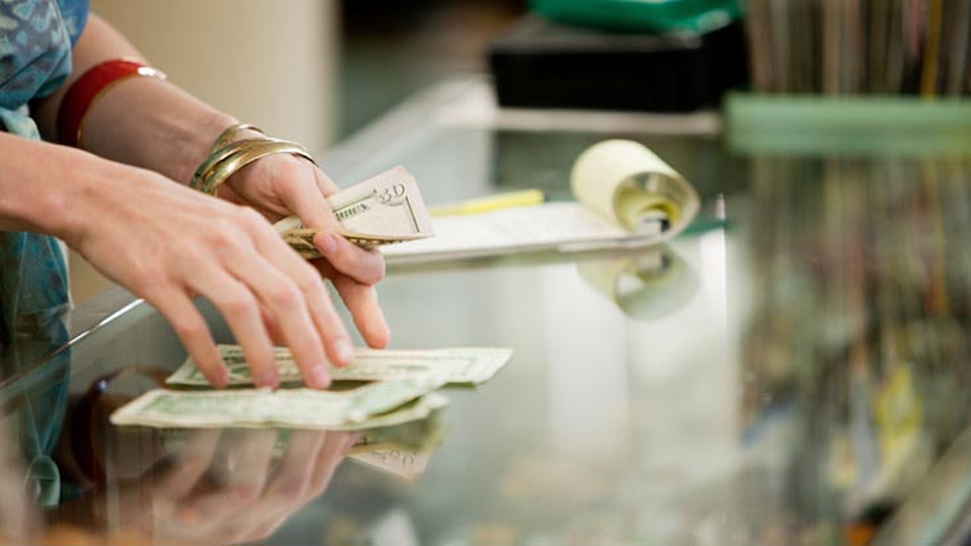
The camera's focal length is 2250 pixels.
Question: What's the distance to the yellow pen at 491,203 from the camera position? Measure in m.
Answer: 1.310

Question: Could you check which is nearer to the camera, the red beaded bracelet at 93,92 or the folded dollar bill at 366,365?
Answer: folded dollar bill

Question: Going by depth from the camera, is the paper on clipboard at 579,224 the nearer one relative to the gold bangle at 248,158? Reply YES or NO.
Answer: NO

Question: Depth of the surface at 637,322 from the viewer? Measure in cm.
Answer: 110.8

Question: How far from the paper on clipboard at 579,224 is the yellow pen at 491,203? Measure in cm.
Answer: 6.7

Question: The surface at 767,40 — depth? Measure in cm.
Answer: 165.7

